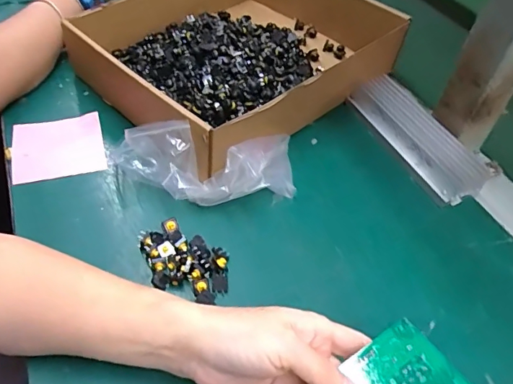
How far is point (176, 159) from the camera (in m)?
0.373
